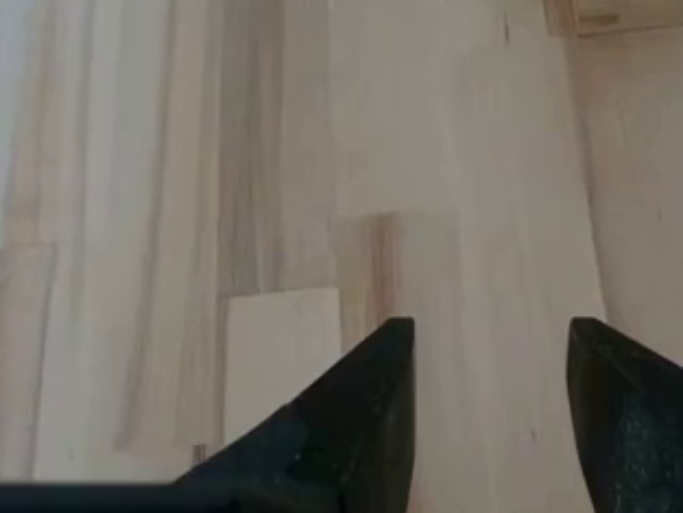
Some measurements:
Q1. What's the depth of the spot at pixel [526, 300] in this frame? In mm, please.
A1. 242 millimetres.

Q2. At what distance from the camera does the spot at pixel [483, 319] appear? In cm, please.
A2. 24 centimetres.

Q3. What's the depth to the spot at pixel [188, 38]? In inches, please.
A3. 12 inches.

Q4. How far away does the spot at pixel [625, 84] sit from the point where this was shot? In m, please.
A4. 0.26 metres.

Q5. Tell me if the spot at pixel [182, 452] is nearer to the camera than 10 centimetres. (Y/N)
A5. N.

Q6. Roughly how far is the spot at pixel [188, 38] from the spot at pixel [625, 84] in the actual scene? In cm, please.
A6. 18 centimetres.

